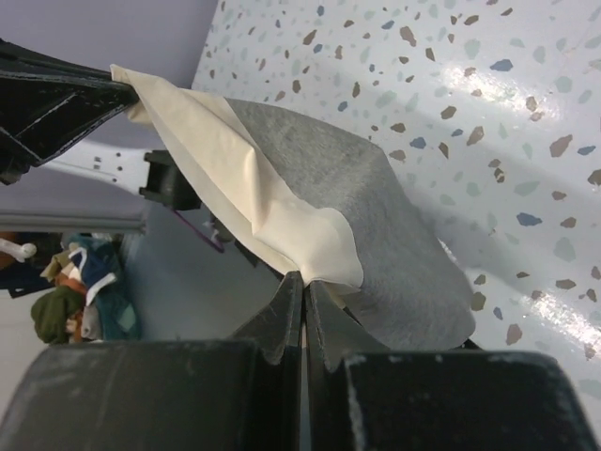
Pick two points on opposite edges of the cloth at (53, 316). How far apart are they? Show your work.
Actual size ≈ 11.7 cm
Endpoints: (43, 340), (66, 287)
Size in pixels = sqrt((66 - 43)^2 + (340 - 287)^2) = 58 px
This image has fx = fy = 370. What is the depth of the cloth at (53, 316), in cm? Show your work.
Depth = focal length * actual size / size in pixels = 370 * 11.7 / 58 = 74.6 cm
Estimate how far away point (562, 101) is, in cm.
30.9
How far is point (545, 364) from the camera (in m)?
0.03
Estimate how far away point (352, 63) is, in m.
0.46
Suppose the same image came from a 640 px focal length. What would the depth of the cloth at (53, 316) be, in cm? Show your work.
Depth = focal length * actual size / size in pixels = 640 * 11.7 / 58 = 129.1 cm
